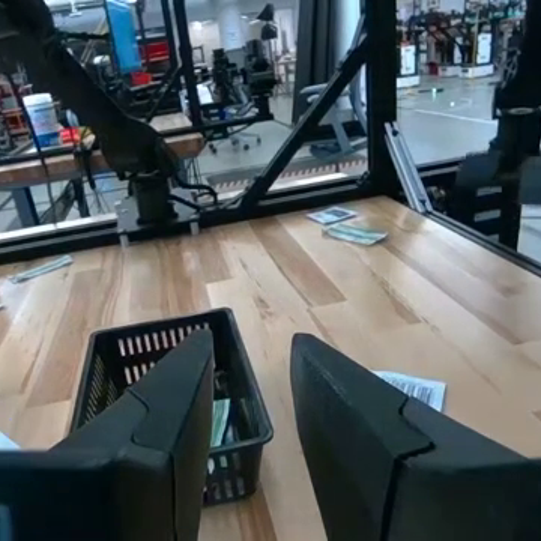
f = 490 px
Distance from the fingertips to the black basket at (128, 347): 11.4 inches.
